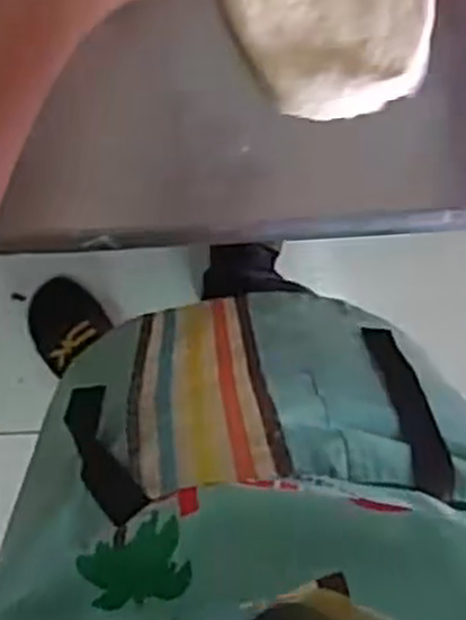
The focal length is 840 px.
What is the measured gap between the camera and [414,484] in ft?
1.521

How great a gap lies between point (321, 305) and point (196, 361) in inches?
7.17

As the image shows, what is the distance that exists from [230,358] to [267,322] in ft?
0.304

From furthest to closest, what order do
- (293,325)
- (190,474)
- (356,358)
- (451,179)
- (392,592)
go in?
(293,325) → (356,358) → (451,179) → (190,474) → (392,592)

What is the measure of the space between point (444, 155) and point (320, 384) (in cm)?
17.4

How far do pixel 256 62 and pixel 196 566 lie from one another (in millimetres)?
208

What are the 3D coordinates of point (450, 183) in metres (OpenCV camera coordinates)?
(0.146, -0.085, 0.564)

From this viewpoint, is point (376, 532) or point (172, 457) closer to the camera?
point (376, 532)

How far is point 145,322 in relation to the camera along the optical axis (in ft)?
2.461

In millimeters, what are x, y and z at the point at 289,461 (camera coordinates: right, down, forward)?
(30, 80, 472)

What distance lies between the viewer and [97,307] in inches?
53.42

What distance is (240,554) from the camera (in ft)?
1.041

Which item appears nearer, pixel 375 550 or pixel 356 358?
pixel 375 550

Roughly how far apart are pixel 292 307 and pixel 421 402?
0.716ft

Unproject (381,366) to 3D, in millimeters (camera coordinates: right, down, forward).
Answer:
(103, 38, 603)

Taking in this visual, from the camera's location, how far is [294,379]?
0.583m

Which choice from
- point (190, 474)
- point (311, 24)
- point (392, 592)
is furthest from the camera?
point (190, 474)

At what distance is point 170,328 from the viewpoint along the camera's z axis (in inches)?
28.30

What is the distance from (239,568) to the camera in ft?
1.040

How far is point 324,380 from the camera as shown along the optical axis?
58.0cm

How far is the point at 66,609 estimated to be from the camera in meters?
0.335

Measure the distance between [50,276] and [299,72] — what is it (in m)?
1.028

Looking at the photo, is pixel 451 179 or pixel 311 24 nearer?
pixel 311 24
